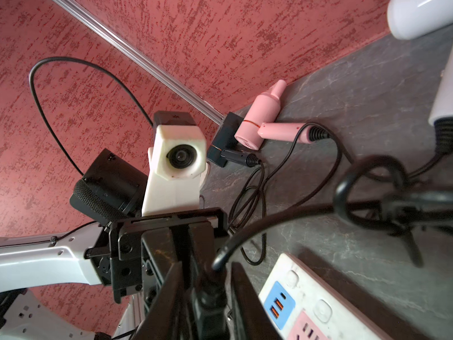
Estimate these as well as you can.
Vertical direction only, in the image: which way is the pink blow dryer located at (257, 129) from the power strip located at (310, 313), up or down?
up
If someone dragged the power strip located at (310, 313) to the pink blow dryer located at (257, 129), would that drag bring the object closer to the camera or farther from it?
farther
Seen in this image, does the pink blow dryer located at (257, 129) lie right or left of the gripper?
right
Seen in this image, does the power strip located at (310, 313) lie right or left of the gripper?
right
